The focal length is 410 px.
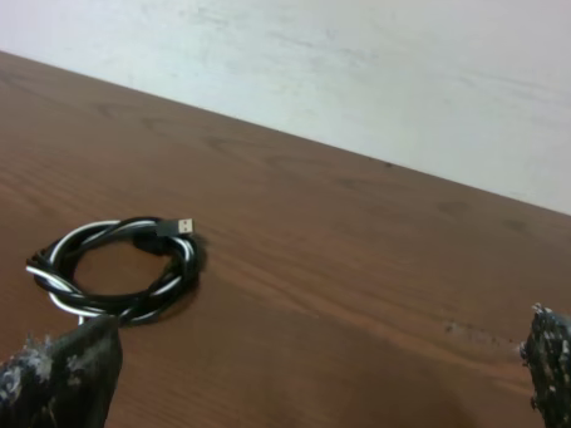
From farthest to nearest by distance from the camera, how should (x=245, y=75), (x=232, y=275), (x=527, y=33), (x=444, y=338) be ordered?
(x=245, y=75), (x=527, y=33), (x=232, y=275), (x=444, y=338)

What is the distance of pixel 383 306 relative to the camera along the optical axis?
0.342 m

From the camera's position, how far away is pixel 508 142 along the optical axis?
20.29 inches

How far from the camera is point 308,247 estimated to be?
400 millimetres

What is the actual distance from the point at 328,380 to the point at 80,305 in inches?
6.97

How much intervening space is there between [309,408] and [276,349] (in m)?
0.049

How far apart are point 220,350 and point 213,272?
81 mm

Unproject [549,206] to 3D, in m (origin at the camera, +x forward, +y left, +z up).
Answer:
(0.532, -0.363, 0.010)

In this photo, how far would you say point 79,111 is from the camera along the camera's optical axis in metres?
0.610

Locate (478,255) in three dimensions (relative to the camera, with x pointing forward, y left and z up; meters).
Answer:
(0.420, -0.207, -0.044)

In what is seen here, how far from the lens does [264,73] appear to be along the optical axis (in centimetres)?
60.9

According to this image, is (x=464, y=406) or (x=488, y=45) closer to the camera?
(x=464, y=406)

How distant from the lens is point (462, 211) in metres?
0.499

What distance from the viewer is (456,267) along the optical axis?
399 millimetres

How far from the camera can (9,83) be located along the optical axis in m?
0.665

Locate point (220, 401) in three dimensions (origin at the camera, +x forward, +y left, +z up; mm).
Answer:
(258, 40, -117)

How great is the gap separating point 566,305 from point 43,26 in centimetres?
88.2

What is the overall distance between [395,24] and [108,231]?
1.363ft

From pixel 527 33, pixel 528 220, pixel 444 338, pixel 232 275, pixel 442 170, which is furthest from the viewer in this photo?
pixel 442 170

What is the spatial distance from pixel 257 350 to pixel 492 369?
17.7 cm

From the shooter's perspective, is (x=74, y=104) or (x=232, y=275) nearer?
(x=232, y=275)

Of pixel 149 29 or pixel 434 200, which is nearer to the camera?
pixel 434 200

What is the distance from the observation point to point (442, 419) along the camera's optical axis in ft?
0.854
